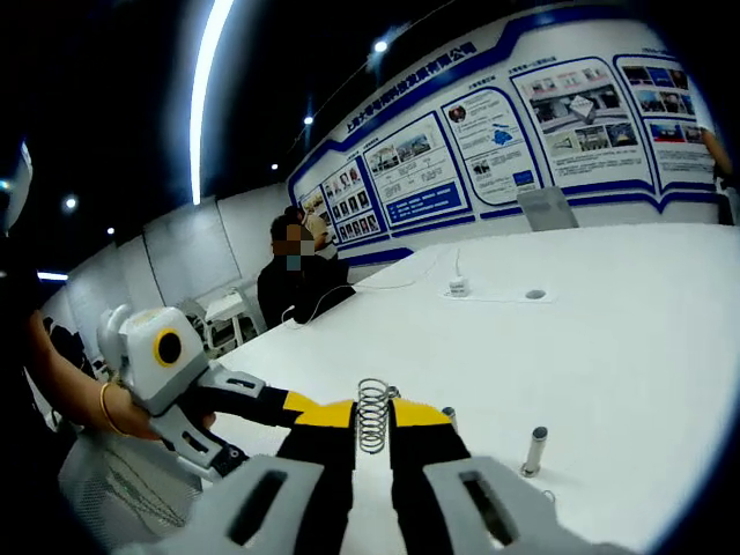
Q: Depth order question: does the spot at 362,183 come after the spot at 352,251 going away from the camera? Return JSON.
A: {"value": false}
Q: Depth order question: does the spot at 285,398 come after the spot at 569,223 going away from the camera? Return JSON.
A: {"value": false}
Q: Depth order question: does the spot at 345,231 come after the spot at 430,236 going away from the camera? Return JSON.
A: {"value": true}
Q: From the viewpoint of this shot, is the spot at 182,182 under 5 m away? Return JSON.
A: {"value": true}
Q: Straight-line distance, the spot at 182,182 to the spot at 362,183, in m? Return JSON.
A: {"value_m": 3.08}
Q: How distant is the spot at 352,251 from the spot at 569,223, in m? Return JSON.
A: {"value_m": 3.22}
